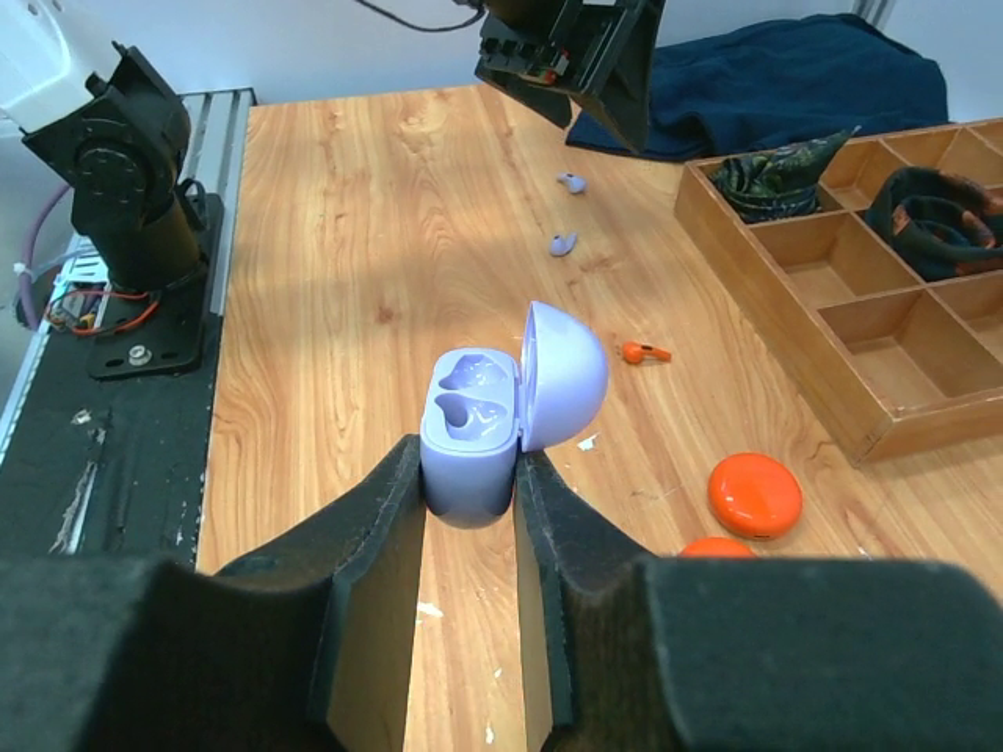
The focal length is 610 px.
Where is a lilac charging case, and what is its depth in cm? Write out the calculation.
Position in the image: (492, 408)
Endpoints: (424, 485), (579, 323)
Span in the image = √((579 - 424)² + (485 - 323)²) = 224 px
Real span ≈ 4.6 cm
Depth = focal length × real span / span in the image = 610 × 4.6 / 224 = 12.5 cm
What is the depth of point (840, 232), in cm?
45.0
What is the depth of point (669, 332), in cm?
42.9
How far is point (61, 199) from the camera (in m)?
0.52
